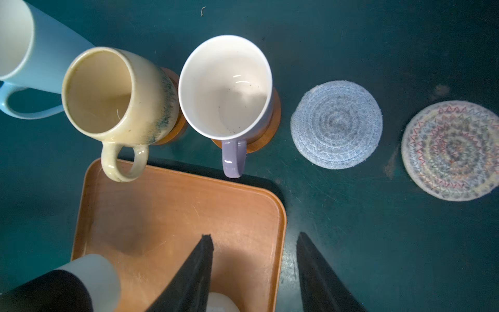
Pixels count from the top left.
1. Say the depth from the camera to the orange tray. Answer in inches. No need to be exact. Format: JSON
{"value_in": 10}
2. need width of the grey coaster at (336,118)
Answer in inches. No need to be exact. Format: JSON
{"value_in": 4}
